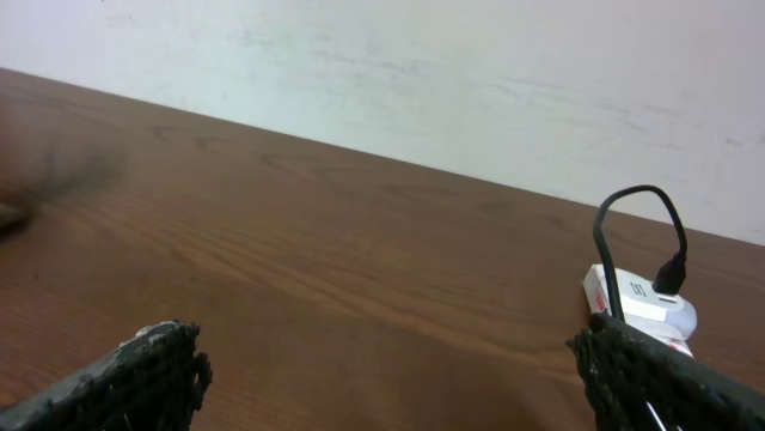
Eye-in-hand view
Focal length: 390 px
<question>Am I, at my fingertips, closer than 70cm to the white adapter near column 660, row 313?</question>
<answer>yes</answer>
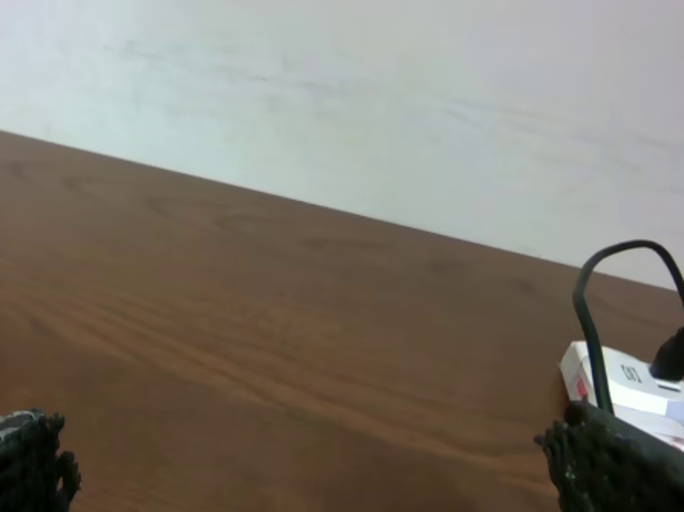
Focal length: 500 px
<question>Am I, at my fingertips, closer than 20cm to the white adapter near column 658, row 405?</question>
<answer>no</answer>
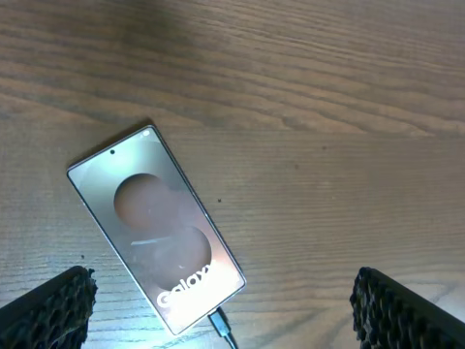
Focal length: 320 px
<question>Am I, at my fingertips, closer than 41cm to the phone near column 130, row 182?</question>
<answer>yes</answer>
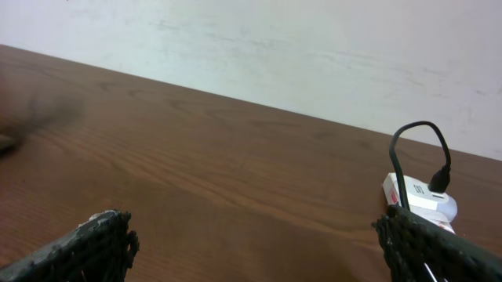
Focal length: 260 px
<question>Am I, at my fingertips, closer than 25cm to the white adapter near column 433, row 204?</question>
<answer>no</answer>
